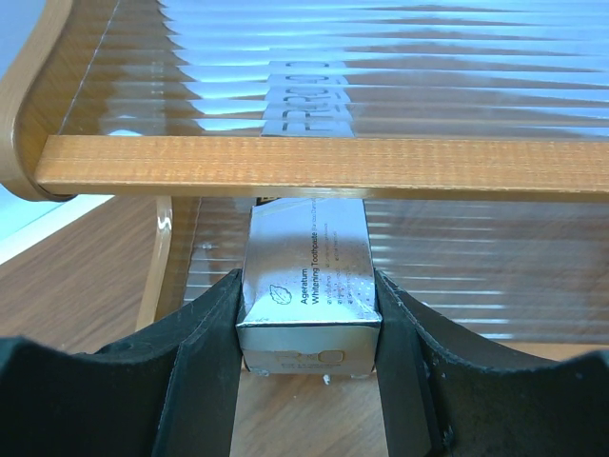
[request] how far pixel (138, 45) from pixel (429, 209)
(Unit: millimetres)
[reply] roughly 228 mm
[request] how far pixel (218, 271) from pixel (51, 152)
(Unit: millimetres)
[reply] roughly 158 mm
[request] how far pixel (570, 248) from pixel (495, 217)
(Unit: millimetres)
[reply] roughly 58 mm
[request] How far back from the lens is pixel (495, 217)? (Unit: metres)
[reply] That's 0.298 m.
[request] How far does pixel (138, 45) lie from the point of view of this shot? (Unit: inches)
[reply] It's roughly 6.7 in from the lens.
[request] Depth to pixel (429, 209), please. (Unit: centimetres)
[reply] The depth is 30.1 cm.
